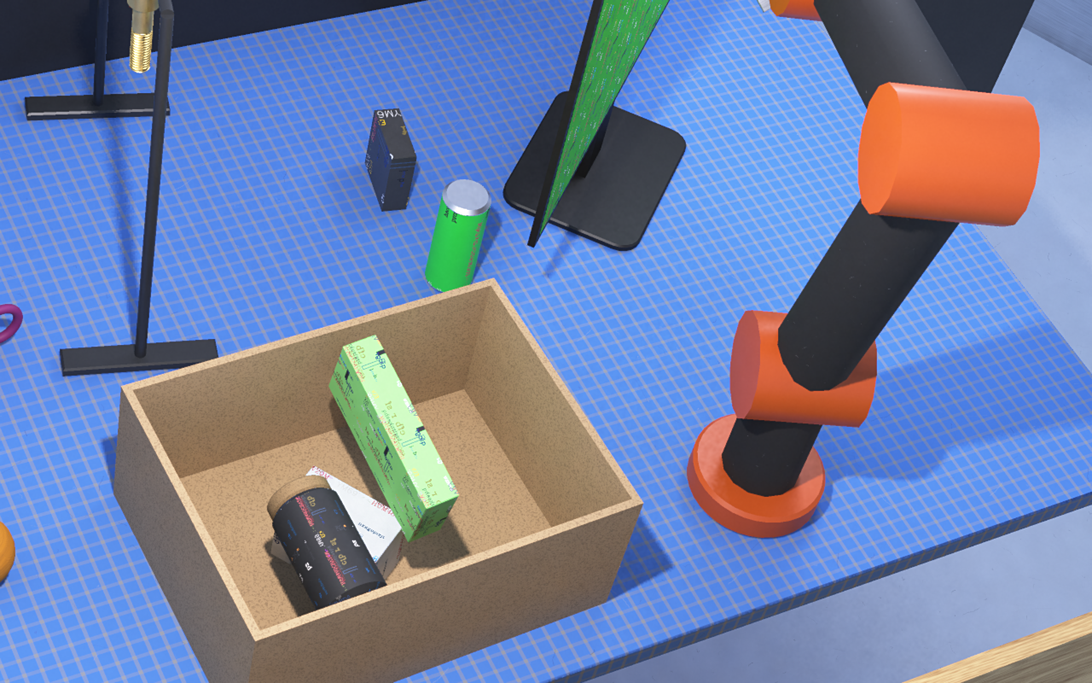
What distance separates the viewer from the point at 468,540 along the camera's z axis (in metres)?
2.198

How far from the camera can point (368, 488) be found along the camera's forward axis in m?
2.216

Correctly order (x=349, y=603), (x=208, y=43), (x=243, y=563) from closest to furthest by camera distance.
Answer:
(x=349, y=603), (x=243, y=563), (x=208, y=43)

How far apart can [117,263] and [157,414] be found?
32.4 cm

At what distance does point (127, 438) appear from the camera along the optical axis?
205.8 centimetres

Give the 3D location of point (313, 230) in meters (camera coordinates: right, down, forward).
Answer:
(-0.259, -0.123, 2.434)

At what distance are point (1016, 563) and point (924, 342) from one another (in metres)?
1.099

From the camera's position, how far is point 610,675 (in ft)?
10.527

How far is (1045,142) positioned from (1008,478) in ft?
6.277

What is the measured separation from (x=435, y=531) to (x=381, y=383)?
157mm

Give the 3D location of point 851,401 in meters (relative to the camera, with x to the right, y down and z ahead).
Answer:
(0.299, 0.059, 2.137)

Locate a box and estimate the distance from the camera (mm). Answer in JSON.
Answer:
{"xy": [390, 160], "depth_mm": 2415}

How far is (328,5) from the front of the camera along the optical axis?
2.647 metres

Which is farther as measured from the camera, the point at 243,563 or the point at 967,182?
the point at 243,563

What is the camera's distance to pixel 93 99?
247.4 centimetres

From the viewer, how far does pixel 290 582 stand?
212.5cm

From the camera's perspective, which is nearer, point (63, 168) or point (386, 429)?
point (386, 429)

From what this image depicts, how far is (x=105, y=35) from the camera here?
2.401 m
